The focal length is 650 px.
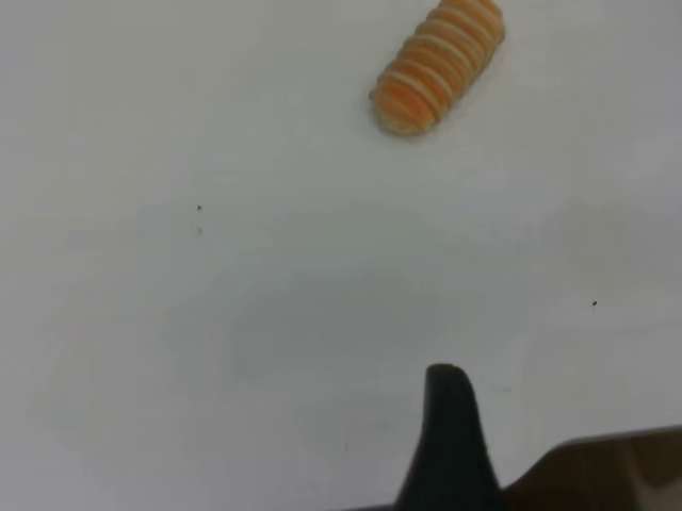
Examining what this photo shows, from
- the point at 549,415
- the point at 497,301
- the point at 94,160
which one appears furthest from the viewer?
the point at 94,160

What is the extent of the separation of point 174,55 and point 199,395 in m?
0.30

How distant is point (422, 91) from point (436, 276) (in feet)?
0.47

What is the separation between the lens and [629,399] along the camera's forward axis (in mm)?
421

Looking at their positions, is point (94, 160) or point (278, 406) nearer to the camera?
point (278, 406)

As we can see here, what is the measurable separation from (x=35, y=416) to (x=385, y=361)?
0.760ft

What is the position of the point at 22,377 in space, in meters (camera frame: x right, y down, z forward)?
(-0.218, 0.077, 0.443)

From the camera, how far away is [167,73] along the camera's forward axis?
22.02 inches

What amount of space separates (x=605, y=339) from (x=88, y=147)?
0.41 m

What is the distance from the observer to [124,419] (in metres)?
0.43

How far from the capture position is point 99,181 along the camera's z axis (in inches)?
20.18

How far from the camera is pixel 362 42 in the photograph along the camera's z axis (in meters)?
0.57

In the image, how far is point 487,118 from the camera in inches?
20.91

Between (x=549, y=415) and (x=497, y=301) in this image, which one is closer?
(x=549, y=415)

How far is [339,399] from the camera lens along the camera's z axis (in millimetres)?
426

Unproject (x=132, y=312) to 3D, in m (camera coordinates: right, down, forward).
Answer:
(-0.152, 0.035, 0.462)

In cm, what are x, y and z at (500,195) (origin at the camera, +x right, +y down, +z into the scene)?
(11.6, -5.2, 49.8)

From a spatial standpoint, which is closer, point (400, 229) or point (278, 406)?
point (278, 406)

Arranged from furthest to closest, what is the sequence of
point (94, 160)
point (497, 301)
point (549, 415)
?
1. point (94, 160)
2. point (497, 301)
3. point (549, 415)

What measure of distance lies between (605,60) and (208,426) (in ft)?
1.43

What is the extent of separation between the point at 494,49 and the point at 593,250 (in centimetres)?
19.0

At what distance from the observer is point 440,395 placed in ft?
0.36

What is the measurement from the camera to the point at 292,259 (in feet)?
1.57
